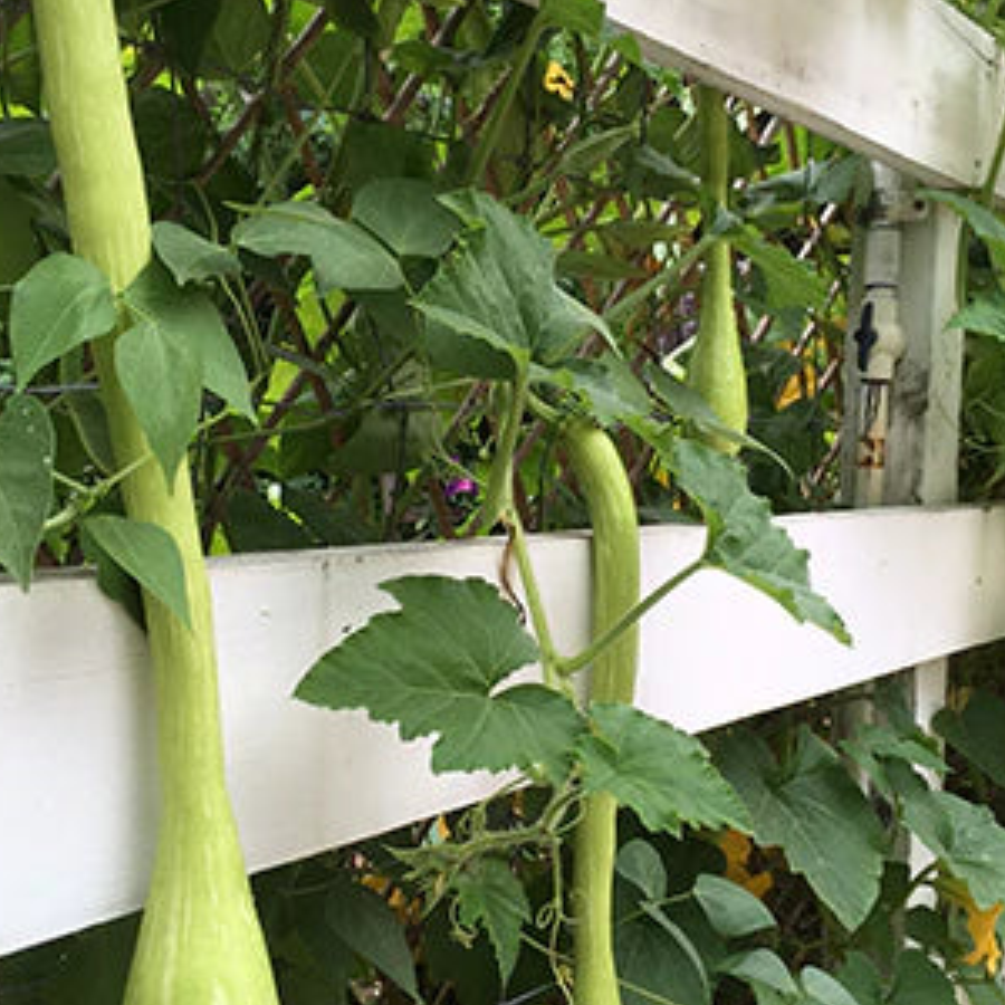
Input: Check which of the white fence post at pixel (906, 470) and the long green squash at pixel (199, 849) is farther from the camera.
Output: the white fence post
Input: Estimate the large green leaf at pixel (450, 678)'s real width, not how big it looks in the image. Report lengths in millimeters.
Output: approx. 129 mm
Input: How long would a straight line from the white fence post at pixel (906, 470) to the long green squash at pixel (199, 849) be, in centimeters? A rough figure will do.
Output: approx. 97 cm
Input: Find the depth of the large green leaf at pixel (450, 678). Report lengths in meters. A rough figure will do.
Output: approx. 1.11 m
